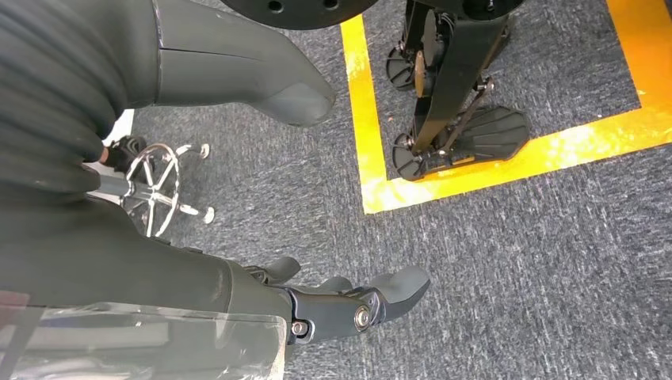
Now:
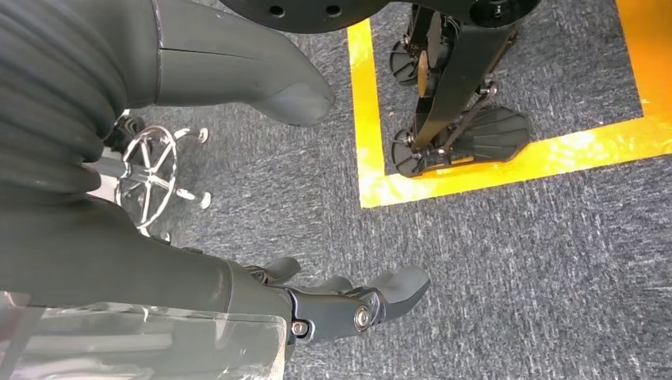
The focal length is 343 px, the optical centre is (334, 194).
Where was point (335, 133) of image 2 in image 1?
[335, 141]
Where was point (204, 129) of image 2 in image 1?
[205, 145]
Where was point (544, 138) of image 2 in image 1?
[544, 134]
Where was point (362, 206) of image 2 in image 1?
[366, 212]
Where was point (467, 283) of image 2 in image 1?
[476, 284]
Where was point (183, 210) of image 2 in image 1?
[187, 226]
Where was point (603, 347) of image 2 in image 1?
[619, 342]
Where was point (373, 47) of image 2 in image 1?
[369, 55]
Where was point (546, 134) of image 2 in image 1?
[545, 131]
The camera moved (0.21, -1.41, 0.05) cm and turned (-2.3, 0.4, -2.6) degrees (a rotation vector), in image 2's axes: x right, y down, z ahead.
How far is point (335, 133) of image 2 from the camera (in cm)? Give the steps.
Same point in image 1: (335, 141)
Lens distortion: small
With the camera's turn undone = (335, 141) rotated by (2.3, -0.4, 2.6) degrees = (335, 127)
Disparity in y = 127 − 133 = -6 px, too small to triangulate
Estimated depth ≈ 84.6 cm
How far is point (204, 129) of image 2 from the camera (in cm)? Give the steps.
Same point in image 1: (205, 145)
Lens distortion: small
With the camera's turn undone = (205, 145) rotated by (2.3, -0.4, 2.6) degrees = (204, 125)
Disparity in y = 125 − 129 = -4 px, too small to triangulate
Estimated depth ≈ 114.5 cm
